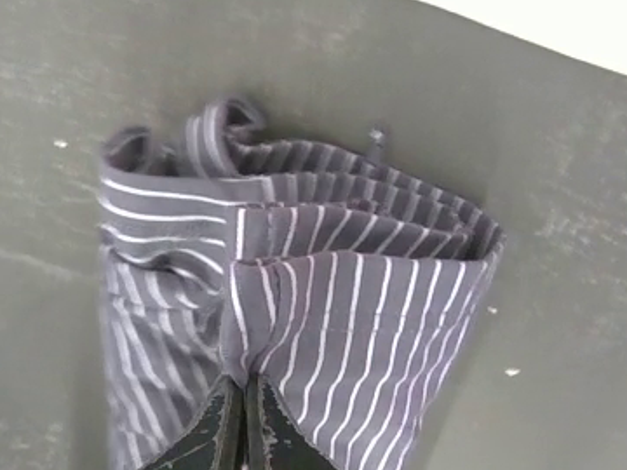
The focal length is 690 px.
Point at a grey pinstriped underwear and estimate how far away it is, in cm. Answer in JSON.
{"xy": [300, 263], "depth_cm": 15.4}
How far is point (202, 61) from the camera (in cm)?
18.4
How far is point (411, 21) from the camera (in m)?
0.169
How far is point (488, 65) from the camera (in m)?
0.169
